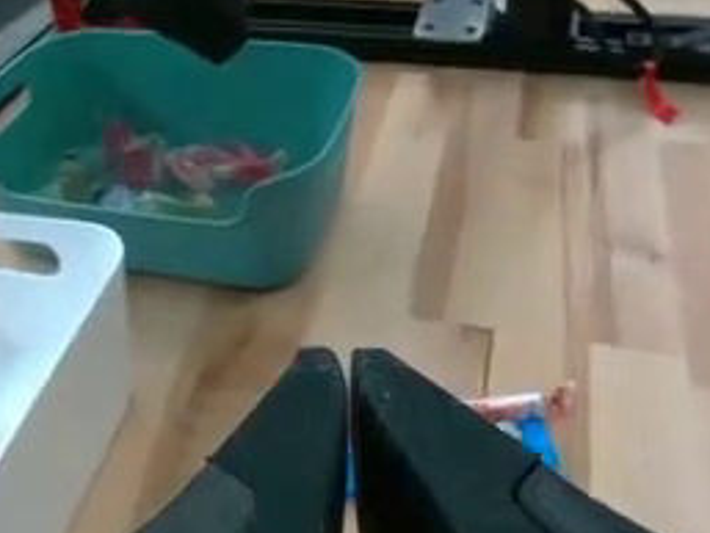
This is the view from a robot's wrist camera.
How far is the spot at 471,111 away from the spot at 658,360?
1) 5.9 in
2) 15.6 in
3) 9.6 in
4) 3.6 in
3)
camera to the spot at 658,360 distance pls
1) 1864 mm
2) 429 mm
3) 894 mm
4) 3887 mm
2)
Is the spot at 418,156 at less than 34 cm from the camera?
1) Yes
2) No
2)
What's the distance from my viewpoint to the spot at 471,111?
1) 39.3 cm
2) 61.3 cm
2)
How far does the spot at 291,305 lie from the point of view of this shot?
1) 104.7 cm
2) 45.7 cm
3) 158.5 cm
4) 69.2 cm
2)
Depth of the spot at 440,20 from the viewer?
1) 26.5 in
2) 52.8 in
1)
